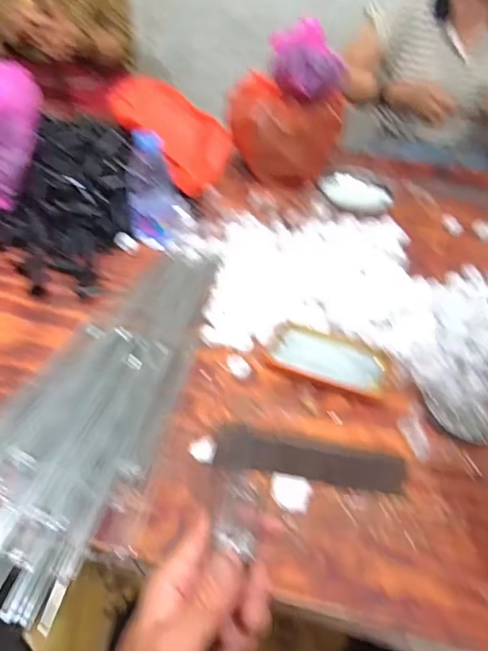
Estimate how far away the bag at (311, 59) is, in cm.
82.5
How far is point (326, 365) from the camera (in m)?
0.589
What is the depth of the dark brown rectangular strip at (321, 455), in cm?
49.3
